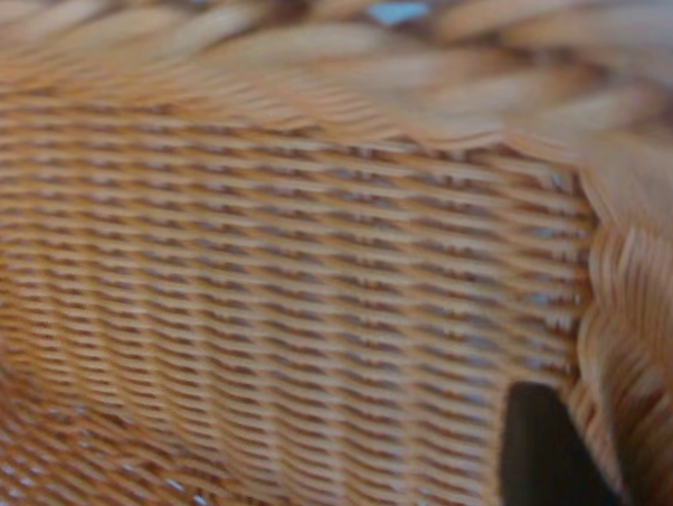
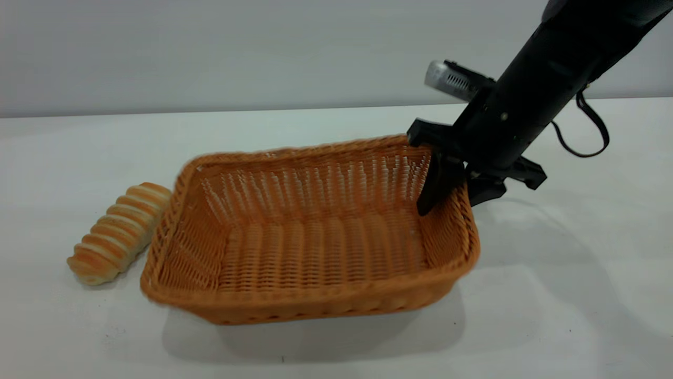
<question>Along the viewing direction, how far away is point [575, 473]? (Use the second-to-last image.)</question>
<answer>~94 millimetres</answer>
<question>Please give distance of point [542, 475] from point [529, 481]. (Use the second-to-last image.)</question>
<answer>~2 millimetres</answer>
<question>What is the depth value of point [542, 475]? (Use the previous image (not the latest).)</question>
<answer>~94 millimetres</answer>
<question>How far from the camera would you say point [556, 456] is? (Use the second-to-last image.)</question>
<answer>~97 millimetres</answer>
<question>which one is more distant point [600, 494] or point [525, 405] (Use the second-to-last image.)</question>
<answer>point [525, 405]</answer>
